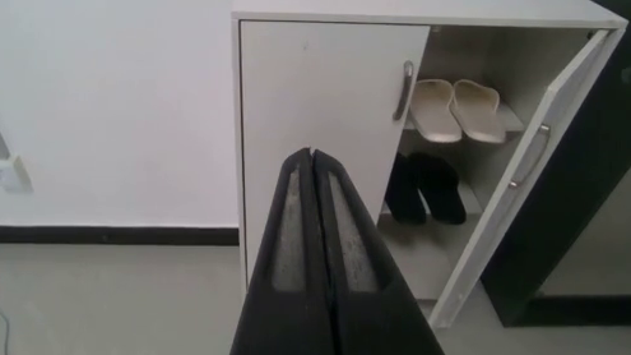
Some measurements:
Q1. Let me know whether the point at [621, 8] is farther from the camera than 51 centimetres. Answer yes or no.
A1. Yes

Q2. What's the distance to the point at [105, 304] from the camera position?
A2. 41.4 inches

